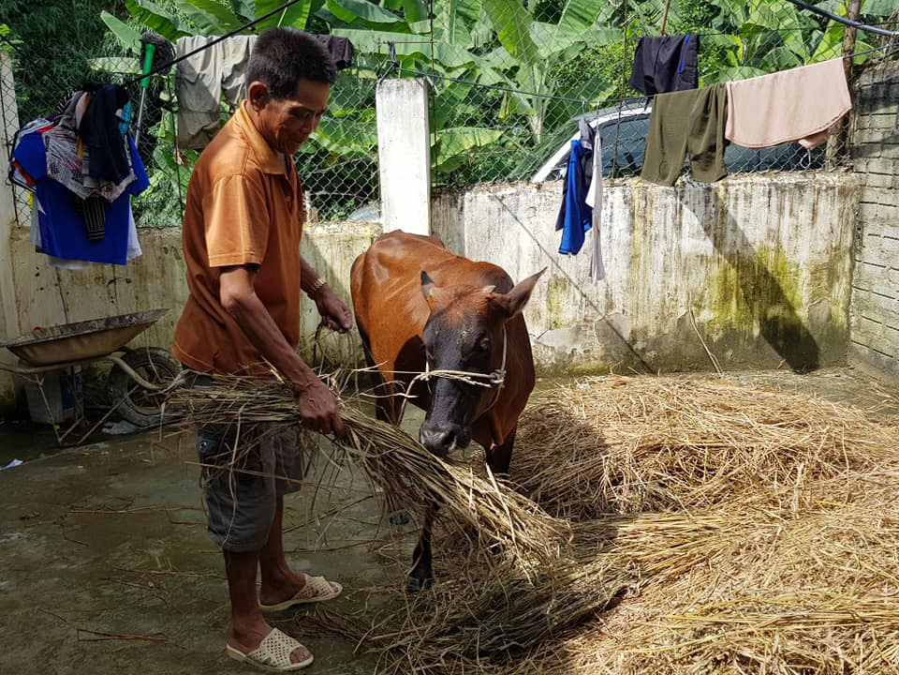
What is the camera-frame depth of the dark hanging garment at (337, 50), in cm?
665.6
